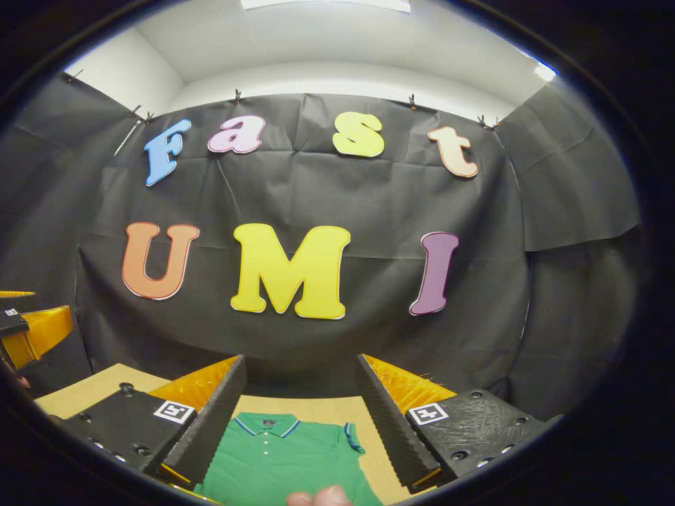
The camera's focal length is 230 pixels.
In this picture, how far from the camera is pixel <275, 107>, in cm?
77 centimeters
Depth to pixel <148, 321>, please. (Unit: cm)
53 centimeters
Could you estimate how far pixel <145, 314> is from the camera, in cm?
53 centimeters
which one closer to camera, pixel <256, 116> or pixel <185, 403>?
pixel <185, 403>
